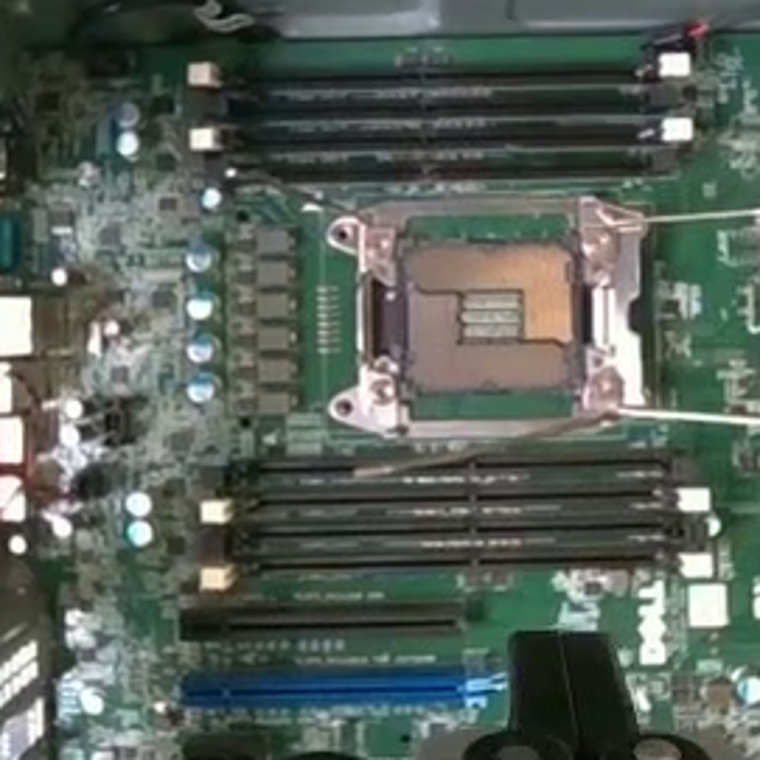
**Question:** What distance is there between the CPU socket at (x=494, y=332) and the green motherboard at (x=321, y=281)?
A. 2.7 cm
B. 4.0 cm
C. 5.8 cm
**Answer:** C

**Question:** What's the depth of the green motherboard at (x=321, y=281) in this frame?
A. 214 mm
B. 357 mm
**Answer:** B

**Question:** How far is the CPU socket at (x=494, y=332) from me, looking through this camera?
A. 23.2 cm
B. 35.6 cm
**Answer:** B

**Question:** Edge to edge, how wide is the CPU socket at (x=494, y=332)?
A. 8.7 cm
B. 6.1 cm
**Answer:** A

